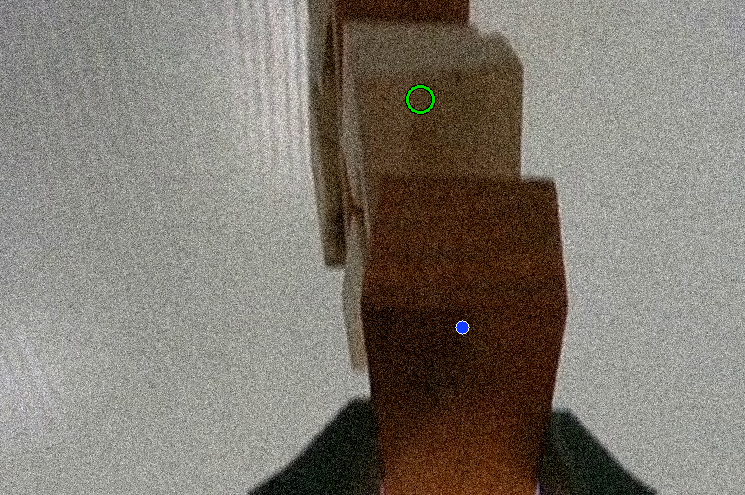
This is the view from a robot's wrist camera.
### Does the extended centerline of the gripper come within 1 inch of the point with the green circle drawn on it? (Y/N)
N

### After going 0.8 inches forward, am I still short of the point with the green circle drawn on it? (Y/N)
Y

